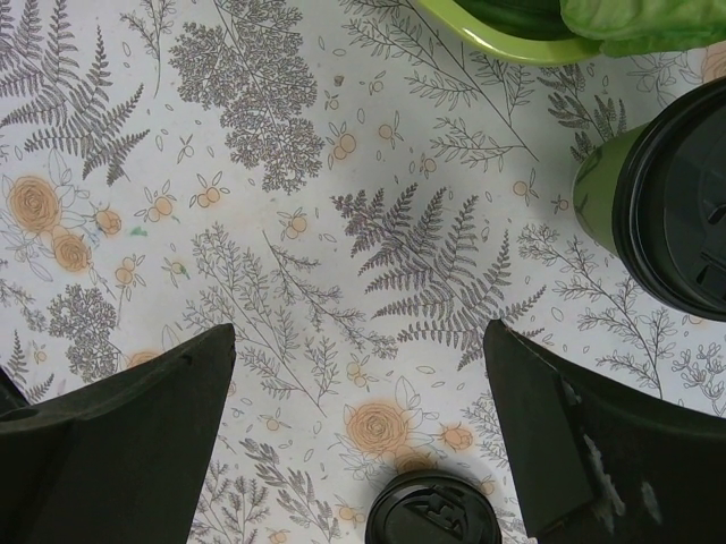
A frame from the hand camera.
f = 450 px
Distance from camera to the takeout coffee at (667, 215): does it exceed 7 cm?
Yes.
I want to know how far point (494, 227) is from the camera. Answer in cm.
About 28 cm from the camera.
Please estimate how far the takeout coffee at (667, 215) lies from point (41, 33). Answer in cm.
Around 37 cm.
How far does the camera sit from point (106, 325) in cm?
It's about 33 cm away.
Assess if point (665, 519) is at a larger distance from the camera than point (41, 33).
No.
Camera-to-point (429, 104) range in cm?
About 26 cm from the camera.
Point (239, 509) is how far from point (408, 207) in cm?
27 cm or so.
